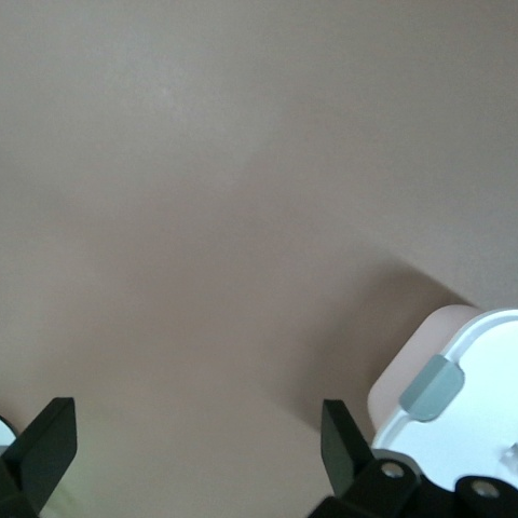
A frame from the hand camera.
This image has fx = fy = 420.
(1) How far is the lid @ (481, 412) beyond where the jaws currently end, along the gripper axis? A rough figure will do. Say it as you would aloud.
Solution: twenty-three centimetres
(2) Left/right offset of the lid @ (481, 412) with respect to the end effector? A rough figure will do. Say it as you would aloud.
Solution: right: twenty-six centimetres
